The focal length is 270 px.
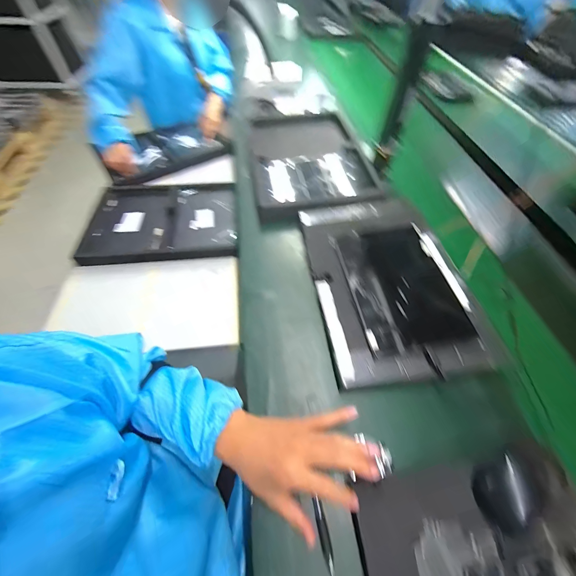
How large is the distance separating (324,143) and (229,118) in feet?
1.241

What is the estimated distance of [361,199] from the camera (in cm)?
61.1

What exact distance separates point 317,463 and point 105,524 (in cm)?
20.0

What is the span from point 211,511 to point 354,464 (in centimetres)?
23.8

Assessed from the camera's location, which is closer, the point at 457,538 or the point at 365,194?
the point at 457,538

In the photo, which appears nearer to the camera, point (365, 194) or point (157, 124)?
point (365, 194)

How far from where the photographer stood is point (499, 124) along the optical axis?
911 mm

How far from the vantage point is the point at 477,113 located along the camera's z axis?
0.962 meters

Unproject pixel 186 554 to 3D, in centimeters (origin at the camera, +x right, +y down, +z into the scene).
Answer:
(-12.1, 31.9, 32.5)

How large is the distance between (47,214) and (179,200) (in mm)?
1445

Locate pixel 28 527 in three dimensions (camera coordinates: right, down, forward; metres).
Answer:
(-0.159, 0.147, 0.167)

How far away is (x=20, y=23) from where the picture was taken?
5.694 ft

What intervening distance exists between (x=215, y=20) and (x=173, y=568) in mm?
1608

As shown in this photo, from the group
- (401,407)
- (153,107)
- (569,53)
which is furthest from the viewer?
(569,53)

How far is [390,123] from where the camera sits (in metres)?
0.599

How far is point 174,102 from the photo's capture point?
41.44 inches

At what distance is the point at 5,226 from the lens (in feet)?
5.187

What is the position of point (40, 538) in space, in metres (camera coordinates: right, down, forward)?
(-0.156, 0.158, 0.172)

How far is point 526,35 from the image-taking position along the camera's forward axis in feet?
4.564

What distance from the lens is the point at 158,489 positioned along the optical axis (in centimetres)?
35.1

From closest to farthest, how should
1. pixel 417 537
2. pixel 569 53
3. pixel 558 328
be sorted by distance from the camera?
pixel 417 537 → pixel 558 328 → pixel 569 53

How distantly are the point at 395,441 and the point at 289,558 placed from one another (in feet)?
0.614

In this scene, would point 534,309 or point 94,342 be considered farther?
point 534,309
